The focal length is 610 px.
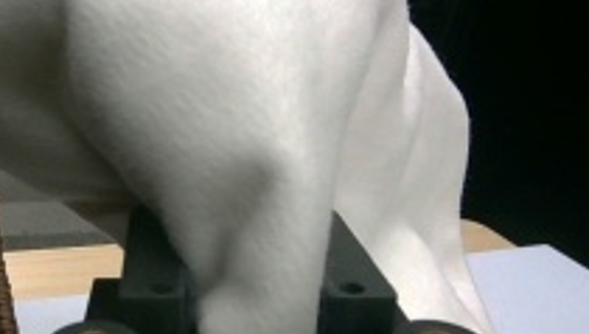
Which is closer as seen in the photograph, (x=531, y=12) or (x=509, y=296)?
(x=509, y=296)

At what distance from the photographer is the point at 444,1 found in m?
1.453

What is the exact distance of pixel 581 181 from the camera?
4.252 feet

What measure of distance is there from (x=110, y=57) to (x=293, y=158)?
2.6 centimetres

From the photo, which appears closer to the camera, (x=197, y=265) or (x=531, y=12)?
(x=197, y=265)

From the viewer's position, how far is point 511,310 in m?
0.575

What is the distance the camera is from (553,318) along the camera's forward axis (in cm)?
57.9

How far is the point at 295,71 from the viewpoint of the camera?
0.269 ft

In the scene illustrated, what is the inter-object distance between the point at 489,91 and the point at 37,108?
1438 mm

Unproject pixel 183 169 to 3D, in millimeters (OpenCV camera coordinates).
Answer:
(-15, 0, 78)

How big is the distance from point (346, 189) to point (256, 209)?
1.79 inches

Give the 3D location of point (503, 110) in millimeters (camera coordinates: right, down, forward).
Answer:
(436, -117, 1420)

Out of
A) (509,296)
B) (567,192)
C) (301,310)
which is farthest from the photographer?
(567,192)

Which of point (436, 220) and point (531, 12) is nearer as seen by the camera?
point (436, 220)

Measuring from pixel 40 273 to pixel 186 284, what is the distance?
1.440 ft

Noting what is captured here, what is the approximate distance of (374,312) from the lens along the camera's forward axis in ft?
0.263

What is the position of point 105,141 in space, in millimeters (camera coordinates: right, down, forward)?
(-26, -4, 82)

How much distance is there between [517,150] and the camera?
4.589ft

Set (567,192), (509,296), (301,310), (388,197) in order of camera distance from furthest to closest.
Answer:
1. (567,192)
2. (509,296)
3. (388,197)
4. (301,310)

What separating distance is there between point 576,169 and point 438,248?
124.4cm

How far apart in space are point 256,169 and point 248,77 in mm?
12

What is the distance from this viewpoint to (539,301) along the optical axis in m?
0.602

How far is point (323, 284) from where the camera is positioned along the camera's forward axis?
8.2 cm
